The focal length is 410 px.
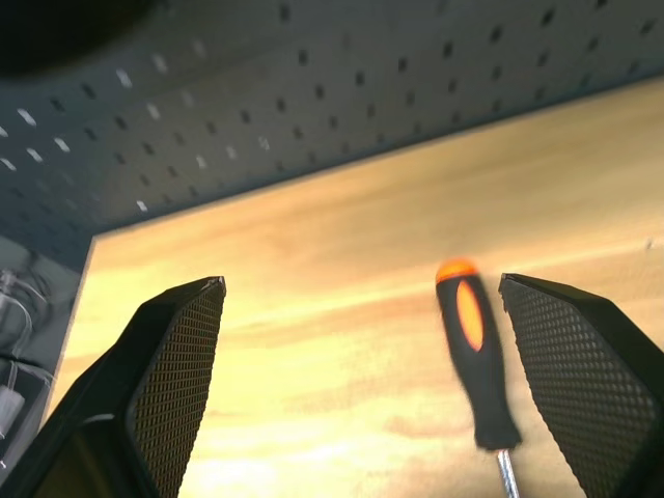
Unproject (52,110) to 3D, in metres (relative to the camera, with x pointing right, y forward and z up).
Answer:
(-0.169, 0.243, 0.085)

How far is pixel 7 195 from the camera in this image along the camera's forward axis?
1.024 feet

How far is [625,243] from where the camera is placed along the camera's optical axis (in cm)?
20.0

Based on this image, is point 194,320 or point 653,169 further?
point 653,169

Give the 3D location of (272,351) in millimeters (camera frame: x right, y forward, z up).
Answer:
(-35, 243, -60)

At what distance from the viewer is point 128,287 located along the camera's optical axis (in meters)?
0.309

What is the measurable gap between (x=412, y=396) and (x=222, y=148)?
197 mm

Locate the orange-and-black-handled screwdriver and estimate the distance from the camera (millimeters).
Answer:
(476, 354), 187 millimeters

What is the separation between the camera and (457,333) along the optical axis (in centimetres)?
19.4

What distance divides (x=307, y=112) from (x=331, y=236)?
78mm

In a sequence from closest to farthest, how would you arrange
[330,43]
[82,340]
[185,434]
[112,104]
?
[185,434] → [330,43] → [112,104] → [82,340]

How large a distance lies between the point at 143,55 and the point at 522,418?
0.260 m

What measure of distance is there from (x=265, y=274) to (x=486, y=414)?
156mm

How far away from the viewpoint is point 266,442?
0.219 m

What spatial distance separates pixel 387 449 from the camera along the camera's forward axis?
0.197 meters

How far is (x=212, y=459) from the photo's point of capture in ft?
0.738

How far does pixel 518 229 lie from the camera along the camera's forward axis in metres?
0.223

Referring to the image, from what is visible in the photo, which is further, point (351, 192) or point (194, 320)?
point (351, 192)
